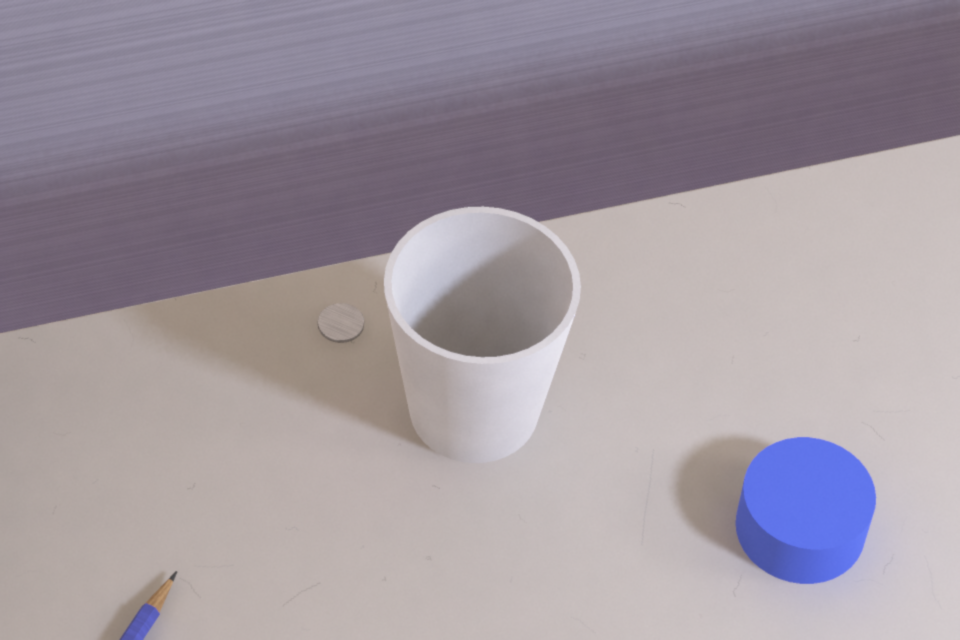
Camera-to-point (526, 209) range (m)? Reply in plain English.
The camera is 1.684 m from point (526, 209).

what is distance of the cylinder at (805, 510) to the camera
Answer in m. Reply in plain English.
1.010 m from the camera.

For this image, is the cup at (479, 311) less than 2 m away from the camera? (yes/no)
Yes.

